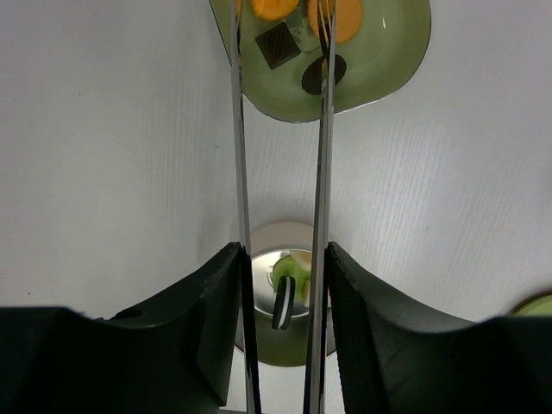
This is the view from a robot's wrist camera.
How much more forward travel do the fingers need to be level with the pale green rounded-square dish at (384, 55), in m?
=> 0.178
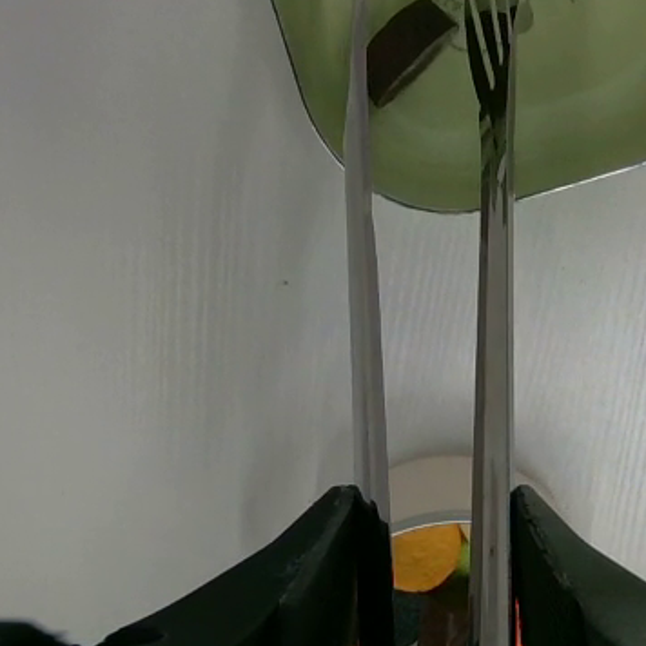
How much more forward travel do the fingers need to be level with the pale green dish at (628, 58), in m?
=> 0.165
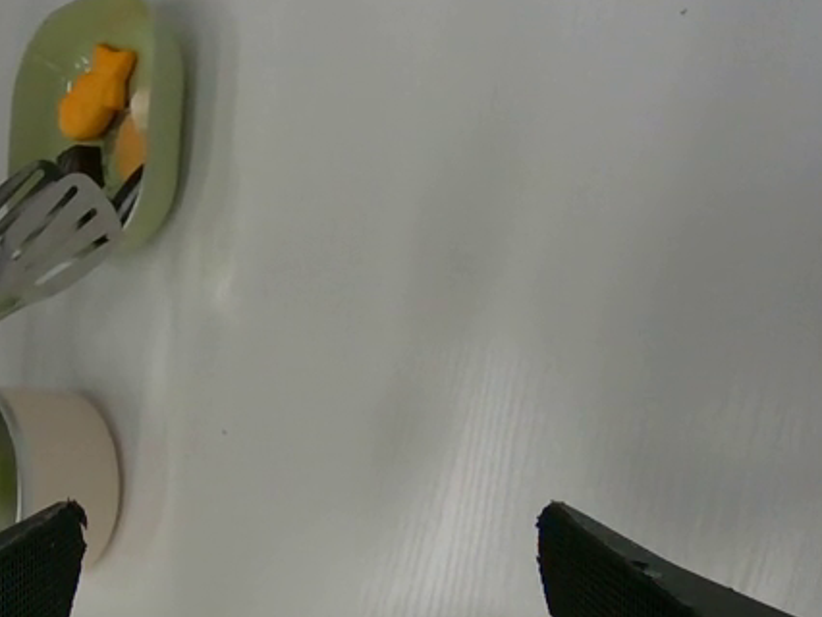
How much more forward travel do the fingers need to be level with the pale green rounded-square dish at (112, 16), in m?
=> 0.376
